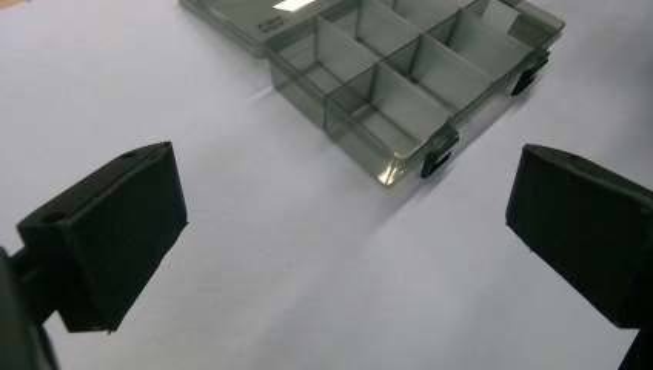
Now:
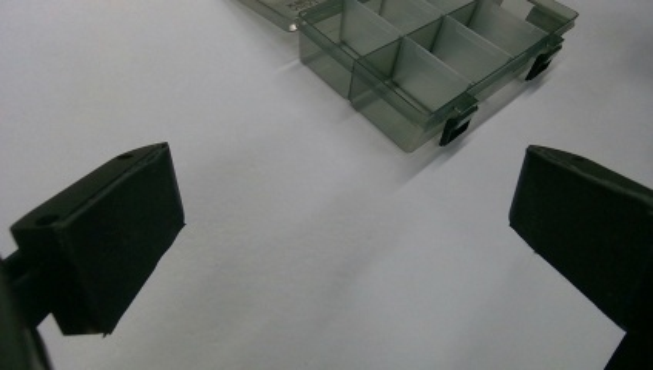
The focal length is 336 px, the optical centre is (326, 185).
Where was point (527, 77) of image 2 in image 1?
[513, 92]
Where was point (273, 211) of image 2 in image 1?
[246, 263]
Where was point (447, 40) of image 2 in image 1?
[426, 59]
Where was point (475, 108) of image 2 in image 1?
[456, 140]
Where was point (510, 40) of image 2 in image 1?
[494, 55]
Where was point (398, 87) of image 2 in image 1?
[376, 111]
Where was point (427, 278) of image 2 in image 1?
[408, 328]
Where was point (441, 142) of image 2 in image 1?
[422, 174]
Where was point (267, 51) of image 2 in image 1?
[238, 78]
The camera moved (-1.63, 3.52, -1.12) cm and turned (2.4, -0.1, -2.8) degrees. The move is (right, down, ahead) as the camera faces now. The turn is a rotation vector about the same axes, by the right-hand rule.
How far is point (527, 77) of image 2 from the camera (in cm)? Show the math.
Match in image 1: (513, 92)
Lens distortion: small
With the camera's turn undone = (513, 92) rotated by (-2.4, 0.1, 2.8) degrees = (516, 116)
Shift in y = 116 - 77 = 39 px
Pixels from centre = 116 - 185 = -69 px
Depth = (focal length * move down - pixels from centre * move ahead) / shift = (336 * 3.52 - (-69) * (-1.12)) / 39 = (1182.72 - 77.28) / 39 = 1105.44 / 39 = 28.3 cm
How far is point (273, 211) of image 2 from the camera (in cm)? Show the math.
Match in image 1: (246, 263)
Lens distortion: small
With the camera's turn undone = (246, 263) rotated by (-2.4, 0.1, 2.8) degrees = (242, 274)
Shift in y = 274 - 211 = 63 px
Pixels from centre = 274 - 185 = 89 px
Depth = (focal length * move down - pixels from centre * move ahead) / shift = (336 * 3.52 - 89 * (-1.12)) / 63 = (1182.72 - (-99.68)) / 63 = 1282.4 / 63 = 20.4 cm
